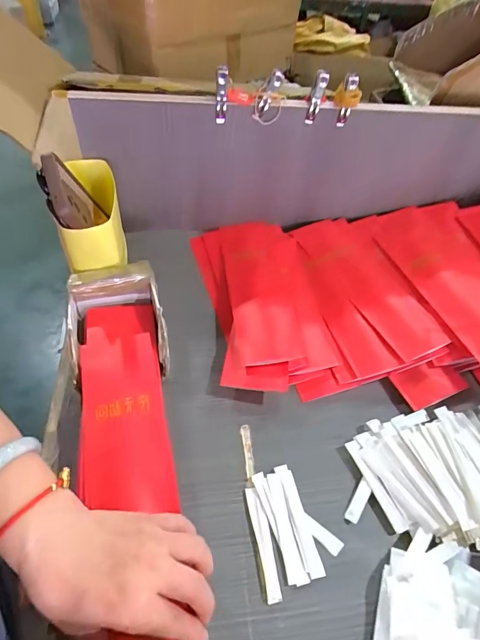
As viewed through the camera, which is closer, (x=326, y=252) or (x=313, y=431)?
(x=313, y=431)

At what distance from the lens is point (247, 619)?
313 mm

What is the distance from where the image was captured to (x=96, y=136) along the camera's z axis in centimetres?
54.4

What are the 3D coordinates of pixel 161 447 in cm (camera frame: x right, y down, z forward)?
(-8.2, 13.3, 39.8)

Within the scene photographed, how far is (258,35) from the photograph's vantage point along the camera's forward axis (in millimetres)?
850

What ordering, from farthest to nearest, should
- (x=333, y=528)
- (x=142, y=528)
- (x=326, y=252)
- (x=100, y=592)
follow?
(x=326, y=252) > (x=333, y=528) > (x=142, y=528) > (x=100, y=592)

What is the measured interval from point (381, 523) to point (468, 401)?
193mm

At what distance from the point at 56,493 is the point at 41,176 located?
1.097 ft

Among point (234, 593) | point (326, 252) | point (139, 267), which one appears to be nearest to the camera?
point (234, 593)

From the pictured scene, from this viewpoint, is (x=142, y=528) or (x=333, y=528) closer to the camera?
(x=142, y=528)

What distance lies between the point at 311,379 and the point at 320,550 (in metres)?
0.177

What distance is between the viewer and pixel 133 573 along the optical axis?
0.805ft

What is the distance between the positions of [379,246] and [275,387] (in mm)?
274

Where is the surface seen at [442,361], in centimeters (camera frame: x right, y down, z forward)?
(24.4, 5.1, 46.2)

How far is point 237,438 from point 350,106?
439mm

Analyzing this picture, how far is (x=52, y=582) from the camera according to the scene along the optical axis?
237mm

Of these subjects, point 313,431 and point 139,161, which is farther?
point 139,161

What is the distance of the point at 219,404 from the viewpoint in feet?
1.424

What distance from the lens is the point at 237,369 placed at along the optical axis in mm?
436

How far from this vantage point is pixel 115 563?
247 mm

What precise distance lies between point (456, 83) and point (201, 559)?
28.61 inches

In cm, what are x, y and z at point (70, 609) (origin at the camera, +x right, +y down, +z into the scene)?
(-10.6, 18.1, 23.9)

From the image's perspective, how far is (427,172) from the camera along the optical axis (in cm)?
59.3
